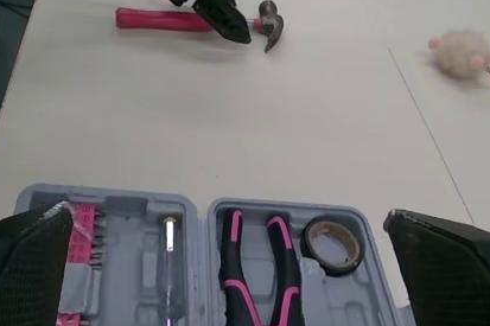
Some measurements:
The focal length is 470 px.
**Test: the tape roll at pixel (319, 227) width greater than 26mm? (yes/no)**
yes

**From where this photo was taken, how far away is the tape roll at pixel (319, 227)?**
The tape roll at pixel (319, 227) sits about 330mm away.

